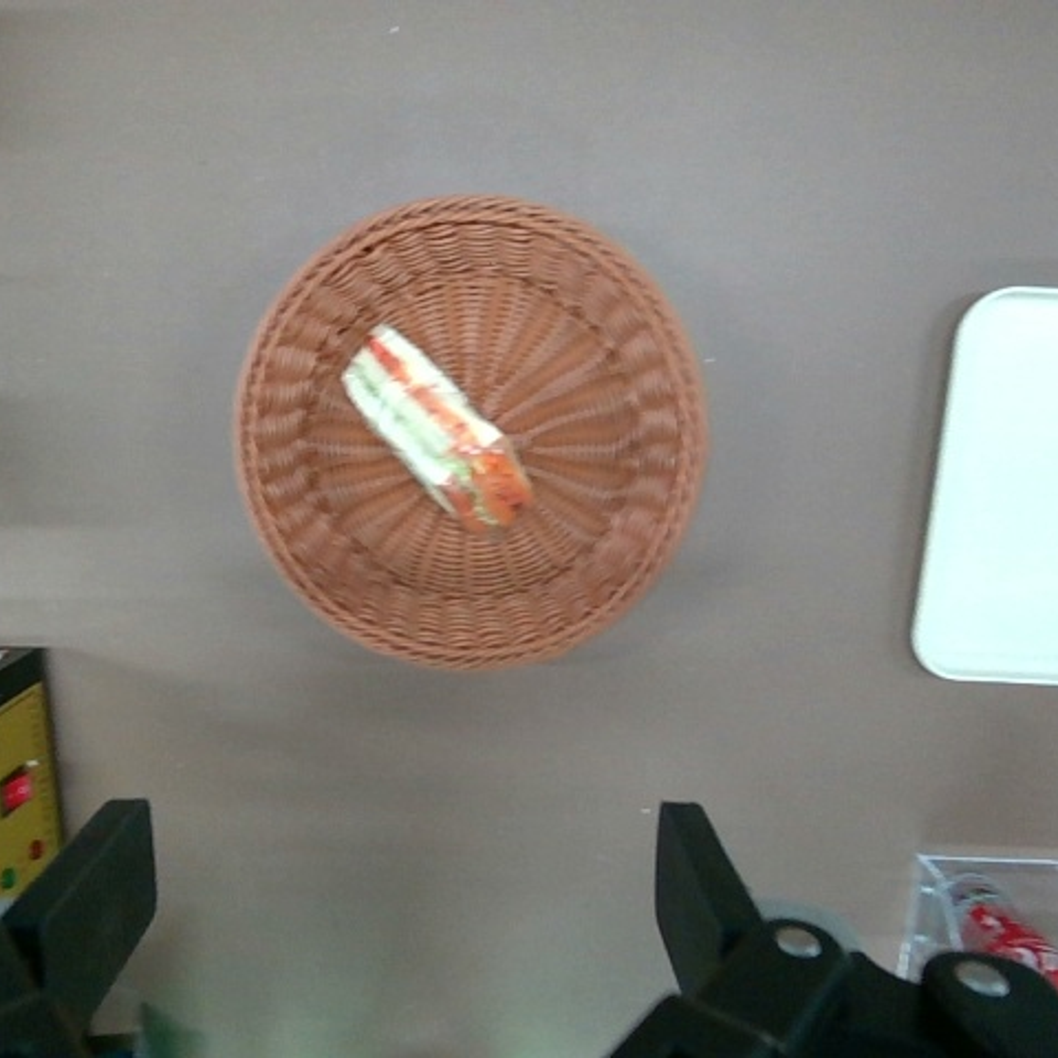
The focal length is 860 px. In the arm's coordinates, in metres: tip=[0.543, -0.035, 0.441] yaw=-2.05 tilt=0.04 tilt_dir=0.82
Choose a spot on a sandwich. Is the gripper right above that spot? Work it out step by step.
Sandwich: pixel (437, 426)
Where the gripper would land: (478, 520)
Error right in the picture ≈ -0.021 m
Error up in the picture ≈ 0.066 m
Picture right, in the arm's axes = (cos(yaw), sin(yaw)) = (cos(-2.05), sin(-2.05)) = (-0.461, -0.887)
Picture up, in the arm's axes = (-sin(yaw), cos(yaw)) = (0.887, -0.461)
Move = error right * picture right + error up * picture up = -0.021 * (-0.461, -0.887) + 0.066 * (0.887, -0.461) = (0.068, -0.012) m
New position = tip + move = (0.543, -0.035) + (0.068, -0.012) = (0.611, -0.047) m
Length of the move = sqrt(0.068^2 + (-0.012)^2) = 0.069 m
Lined up (within 0.02 m)? 0.069 >= 0.02, so no
